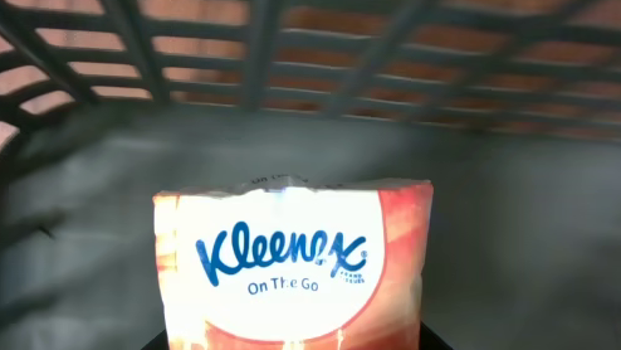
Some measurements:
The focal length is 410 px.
### the surface at <560, 27> vs the surface at <216, 171>, which is further away
The surface at <216, 171>.

### the surface at <150, 214> vs the surface at <546, 76>, which is further away
The surface at <150, 214>.

### the surface at <582, 25> vs the surface at <392, 155>, which is further away
The surface at <392, 155>.

### Give me the range from the camera to the surface at <367, 16>.
Around 0.105 metres.

